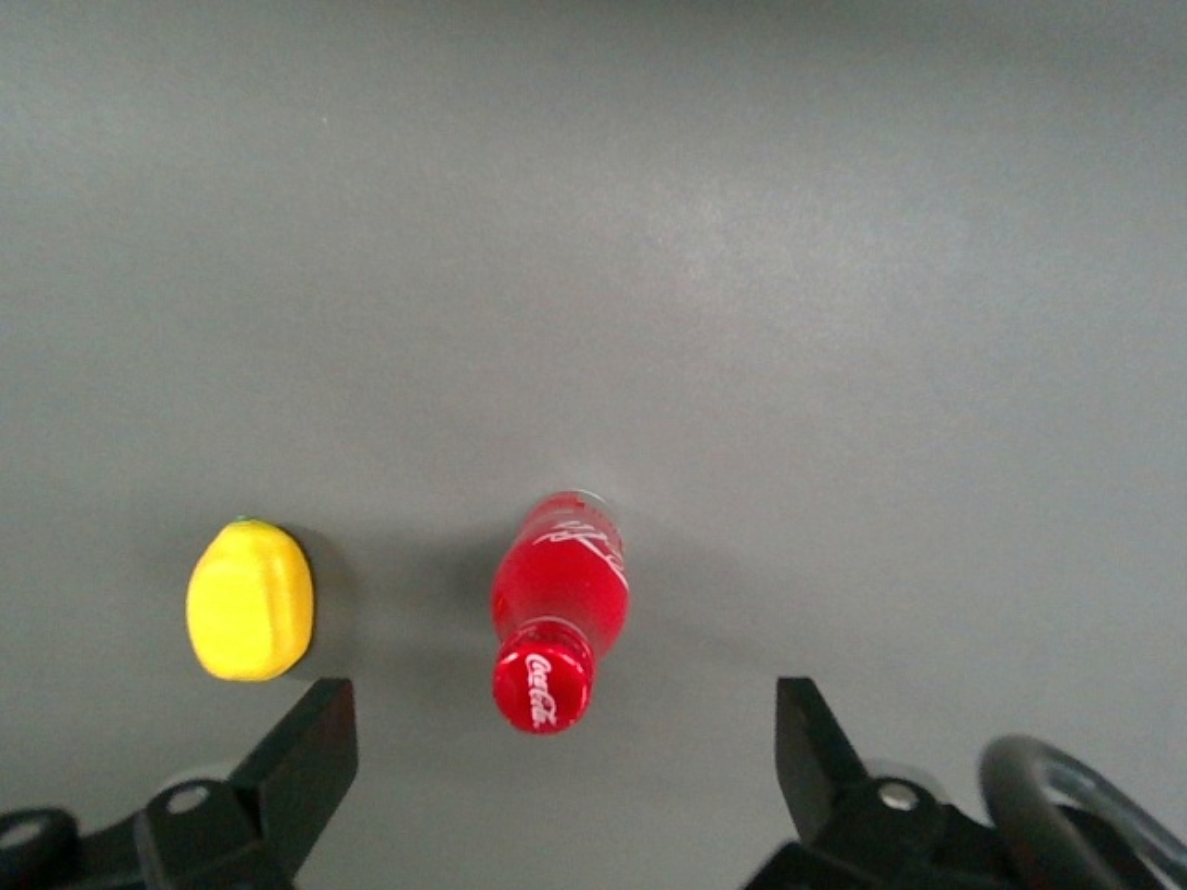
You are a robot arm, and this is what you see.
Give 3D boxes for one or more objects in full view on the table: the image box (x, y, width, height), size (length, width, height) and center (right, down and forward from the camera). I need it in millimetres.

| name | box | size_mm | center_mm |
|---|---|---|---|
| red coca-cola bottle | [491, 491, 138, 243] | [44, 40, 181] | [-11, 47, 277] |
| yellow plastic object | [187, 519, 126, 161] | [74, 49, 42] | [-163, 73, 350] |

